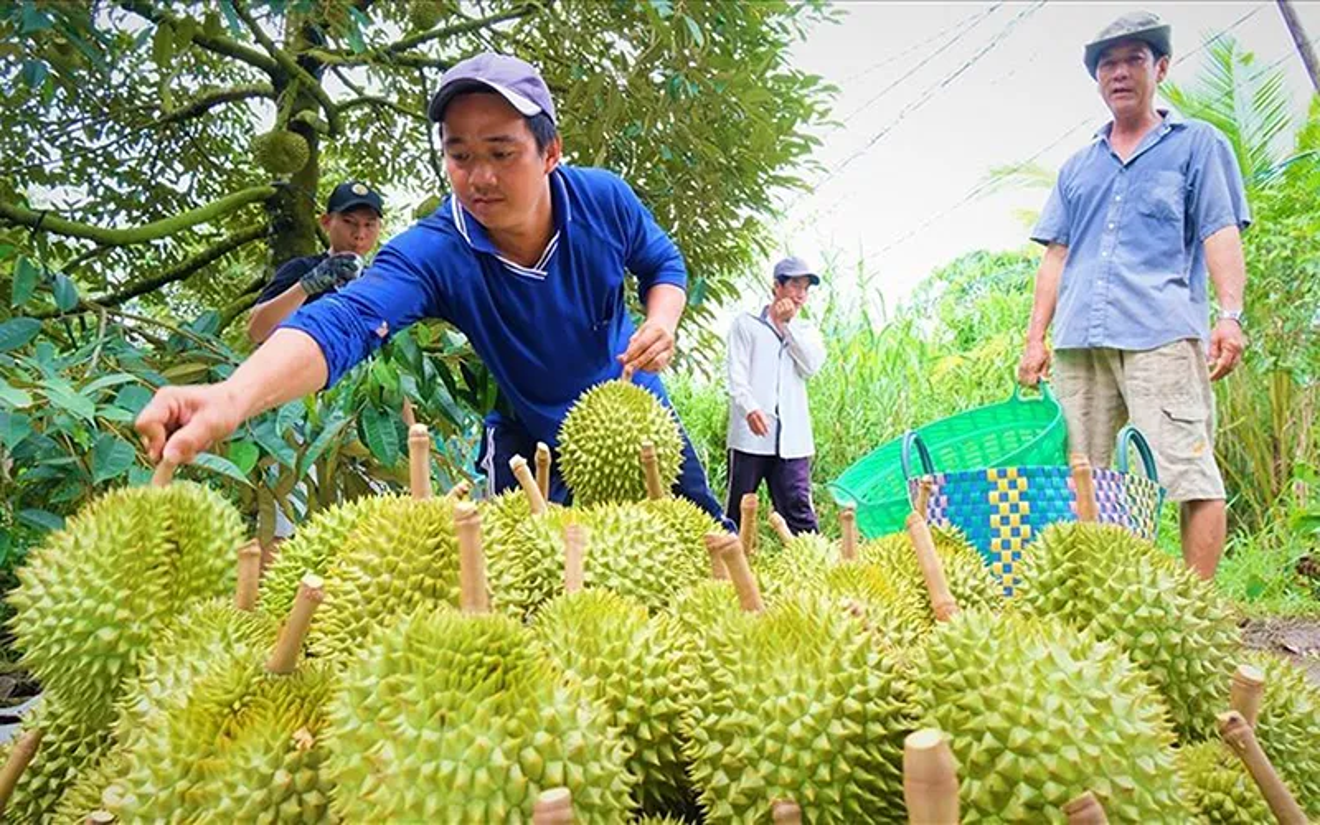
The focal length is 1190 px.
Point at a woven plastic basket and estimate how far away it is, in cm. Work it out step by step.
Location: (1033, 500)
Edges: (914, 500), (1162, 494)
Size in pixels = sqrt((1162 - 914)^2 + (500 - 494)^2) = 248 px
Real size ≈ 44.0 cm
Distance from the camera = focal length * real size / size in pixels = 1190 * 44.0 / 248 = 211.1 cm
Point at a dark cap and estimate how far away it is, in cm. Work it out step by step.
Location: (495, 81)
Edges: (441, 83), (548, 88)
Size in pixels = sqrt((548 - 441)^2 + (88 - 83)^2) = 107 px
Real size ≈ 16.4 cm
Distance from the camera = focal length * real size / size in pixels = 1190 * 16.4 / 107 = 182.4 cm
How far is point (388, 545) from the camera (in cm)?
125.2
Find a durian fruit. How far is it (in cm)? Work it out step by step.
Location: (1137, 612)
Edges: (1041, 533), (1226, 685)
Size in pixels = sqrt((1226 - 1041)^2 + (685 - 533)^2) = 239 px
Real size ≈ 24.7 cm
Distance from the camera = focal length * real size / size in pixels = 1190 * 24.7 / 239 = 123.0 cm
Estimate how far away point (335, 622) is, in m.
1.23
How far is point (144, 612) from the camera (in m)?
1.28
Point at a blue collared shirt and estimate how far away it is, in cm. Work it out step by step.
Location: (509, 297)
Edges: (284, 324), (683, 271)
Size in pixels = sqrt((683 - 284)^2 + (324 - 271)^2) = 403 px
Real size ≈ 71.0 cm
Distance from the camera = focal length * real size / size in pixels = 1190 * 71.0 / 403 = 209.7 cm
